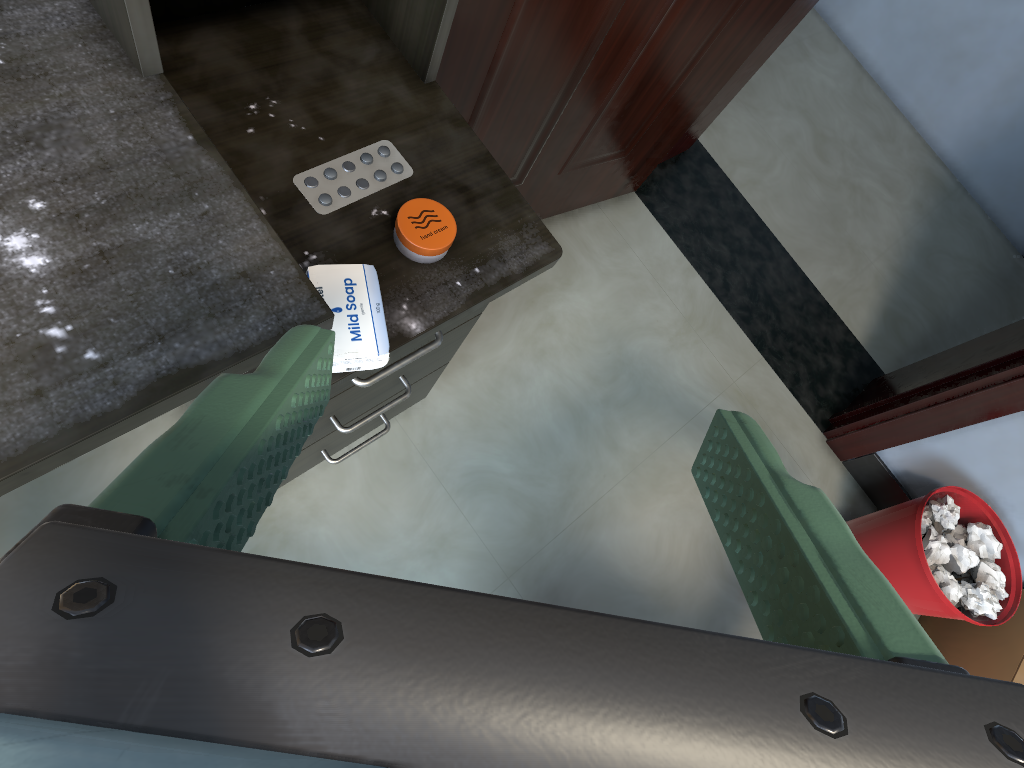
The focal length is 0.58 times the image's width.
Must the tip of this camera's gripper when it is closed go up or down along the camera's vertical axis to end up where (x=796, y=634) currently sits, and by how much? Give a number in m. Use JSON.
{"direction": "down", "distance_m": 0.038}

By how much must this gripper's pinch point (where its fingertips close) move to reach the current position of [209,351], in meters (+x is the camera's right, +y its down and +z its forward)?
(-0.207, -0.027, 0.254)

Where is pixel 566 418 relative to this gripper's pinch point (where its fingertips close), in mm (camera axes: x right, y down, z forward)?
(120, 73, 1210)

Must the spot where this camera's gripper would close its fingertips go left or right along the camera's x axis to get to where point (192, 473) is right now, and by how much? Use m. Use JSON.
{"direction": "left", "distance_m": 0.050}

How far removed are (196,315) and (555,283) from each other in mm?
1137

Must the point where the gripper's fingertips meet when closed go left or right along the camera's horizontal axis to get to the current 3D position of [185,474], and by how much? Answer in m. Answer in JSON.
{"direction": "left", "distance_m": 0.051}

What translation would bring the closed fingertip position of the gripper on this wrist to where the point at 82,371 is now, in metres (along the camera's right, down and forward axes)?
(-0.270, -0.013, 0.223)

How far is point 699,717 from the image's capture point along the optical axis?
0.057 metres

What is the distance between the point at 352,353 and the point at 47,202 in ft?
0.745

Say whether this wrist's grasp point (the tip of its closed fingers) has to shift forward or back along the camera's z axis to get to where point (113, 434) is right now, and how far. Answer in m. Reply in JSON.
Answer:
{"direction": "forward", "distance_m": 0.231}

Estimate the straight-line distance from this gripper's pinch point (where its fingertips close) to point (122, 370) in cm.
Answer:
34.1

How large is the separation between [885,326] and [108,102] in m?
2.032

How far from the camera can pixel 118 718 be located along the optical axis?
4.6 cm

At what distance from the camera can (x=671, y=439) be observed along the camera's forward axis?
1.442 meters

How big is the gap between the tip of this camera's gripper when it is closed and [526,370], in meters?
1.218

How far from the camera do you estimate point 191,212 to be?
1.428 feet

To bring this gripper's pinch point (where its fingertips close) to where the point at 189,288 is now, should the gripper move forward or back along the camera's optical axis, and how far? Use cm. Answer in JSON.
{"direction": "forward", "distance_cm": 26.3}

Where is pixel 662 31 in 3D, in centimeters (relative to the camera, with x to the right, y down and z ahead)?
(25.7, -60.1, 102.8)

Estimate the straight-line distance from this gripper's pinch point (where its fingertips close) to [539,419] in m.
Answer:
1.189

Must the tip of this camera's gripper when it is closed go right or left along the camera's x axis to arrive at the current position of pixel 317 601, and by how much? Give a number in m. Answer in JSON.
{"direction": "left", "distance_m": 0.022}
